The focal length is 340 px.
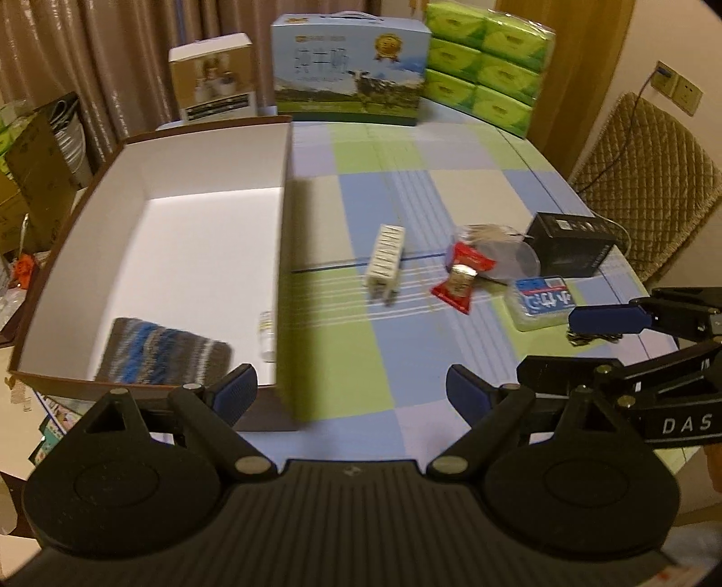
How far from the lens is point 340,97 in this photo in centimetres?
54.2

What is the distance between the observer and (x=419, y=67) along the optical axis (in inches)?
19.24

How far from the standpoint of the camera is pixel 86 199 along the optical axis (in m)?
0.28

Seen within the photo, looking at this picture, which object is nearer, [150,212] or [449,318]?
[449,318]

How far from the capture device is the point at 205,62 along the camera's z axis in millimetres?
394

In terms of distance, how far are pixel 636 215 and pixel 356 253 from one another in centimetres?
83.7

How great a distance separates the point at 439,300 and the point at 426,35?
1.445 ft

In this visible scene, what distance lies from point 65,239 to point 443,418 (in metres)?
0.41

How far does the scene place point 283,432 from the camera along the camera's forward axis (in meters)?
0.27

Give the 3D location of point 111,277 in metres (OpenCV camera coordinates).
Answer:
(-0.301, -0.011, 0.342)

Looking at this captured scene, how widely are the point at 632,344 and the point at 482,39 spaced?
59.6 cm

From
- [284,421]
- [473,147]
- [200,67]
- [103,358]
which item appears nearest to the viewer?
[284,421]

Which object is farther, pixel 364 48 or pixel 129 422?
pixel 364 48

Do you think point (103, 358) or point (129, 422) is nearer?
point (129, 422)

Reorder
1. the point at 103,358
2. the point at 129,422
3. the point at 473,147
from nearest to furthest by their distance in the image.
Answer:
the point at 129,422 < the point at 103,358 < the point at 473,147

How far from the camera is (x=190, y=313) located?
1.091 ft

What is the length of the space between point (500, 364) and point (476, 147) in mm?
430

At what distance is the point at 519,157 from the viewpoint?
1.840 feet

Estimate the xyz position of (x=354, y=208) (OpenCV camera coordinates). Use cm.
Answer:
(0.3, -10.5, 44.2)

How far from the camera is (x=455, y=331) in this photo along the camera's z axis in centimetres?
34.0

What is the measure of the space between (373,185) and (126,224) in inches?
14.04

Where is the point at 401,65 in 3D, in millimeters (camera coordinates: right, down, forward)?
(85, -382, 487)

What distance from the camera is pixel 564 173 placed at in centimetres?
94.9
